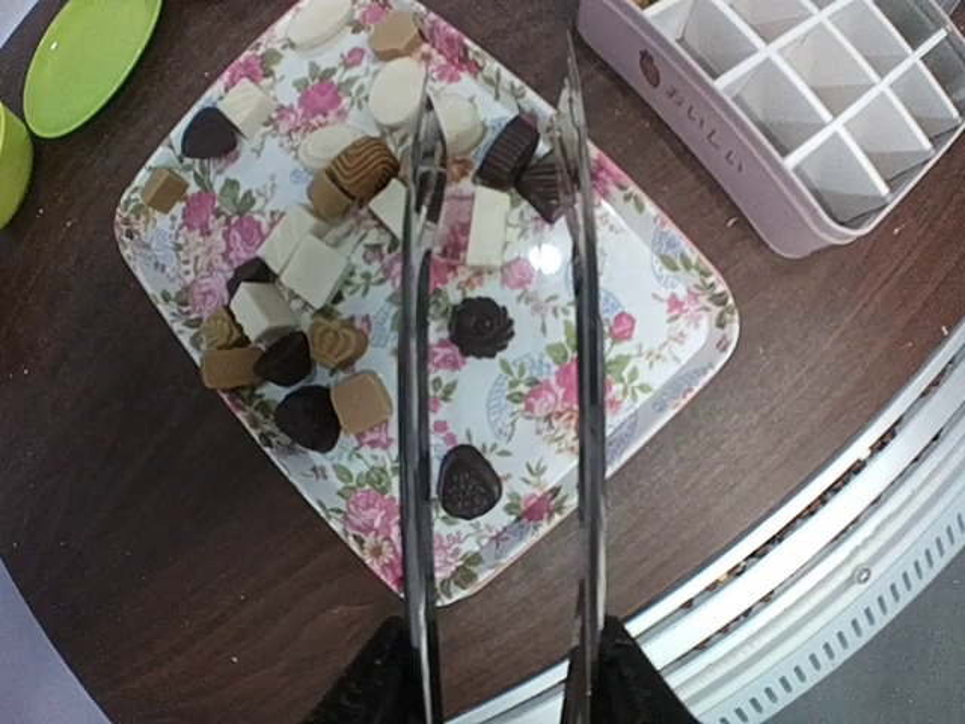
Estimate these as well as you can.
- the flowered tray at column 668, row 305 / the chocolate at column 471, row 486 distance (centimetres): 12
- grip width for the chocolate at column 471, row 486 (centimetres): 3
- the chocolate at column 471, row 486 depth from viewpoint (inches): 9
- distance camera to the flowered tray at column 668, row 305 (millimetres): 229
